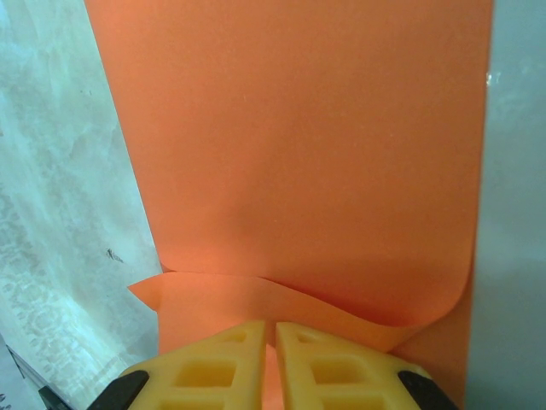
The Euclidean distance from point (160, 143) to the paper located at (299, 154) measures 4.4 centimetres.
The straight-line distance between point (252, 326) and point (119, 31) is 8.3 centimetres.
In this image, the depth of the paper located at (299, 154) is roughly 6.6 centimetres.
Measured from the camera, the farther of point (160, 143) and point (287, 167) is point (160, 143).
The distance between the camera and point (119, 31) comes out to 8.6 centimetres.
